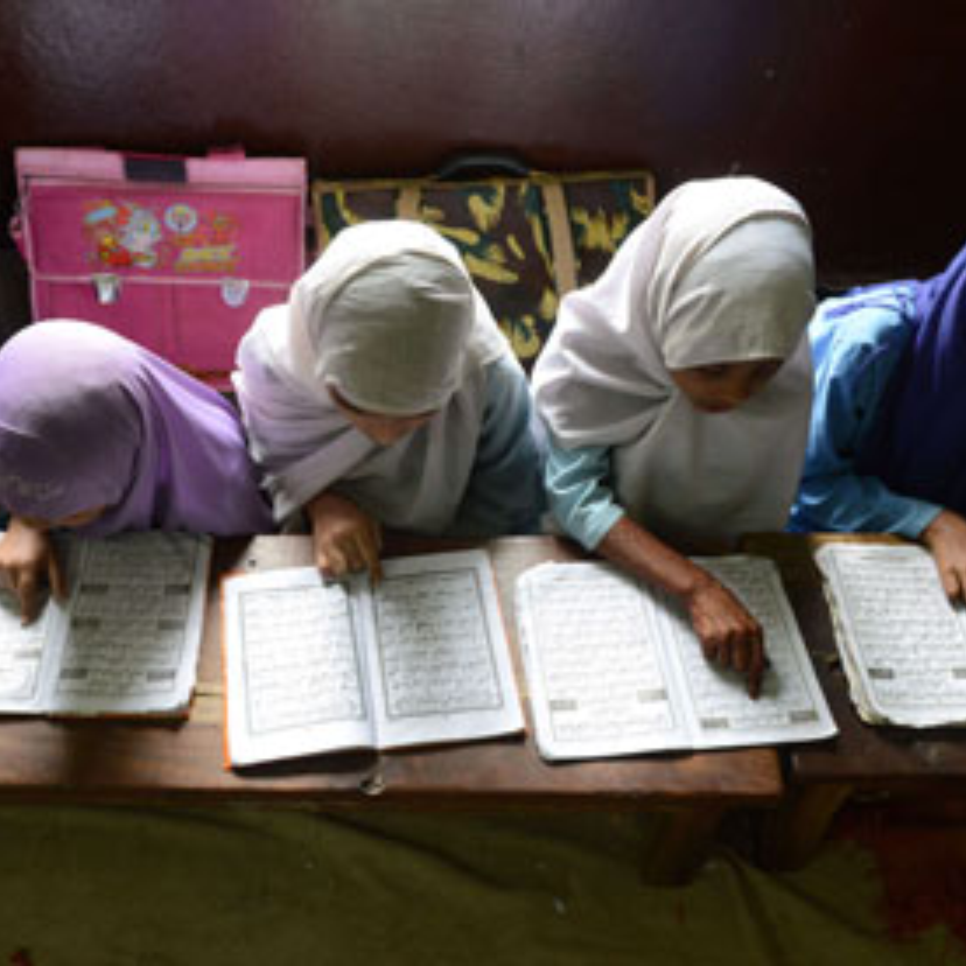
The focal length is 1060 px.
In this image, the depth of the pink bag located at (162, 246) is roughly 1.4 metres.
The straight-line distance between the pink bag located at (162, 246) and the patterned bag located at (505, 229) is 0.5 metres.
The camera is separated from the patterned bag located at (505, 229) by 1.5 metres.
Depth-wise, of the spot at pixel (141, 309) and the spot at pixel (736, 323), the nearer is the spot at pixel (736, 323).
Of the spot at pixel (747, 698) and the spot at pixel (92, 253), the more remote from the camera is the spot at pixel (92, 253).
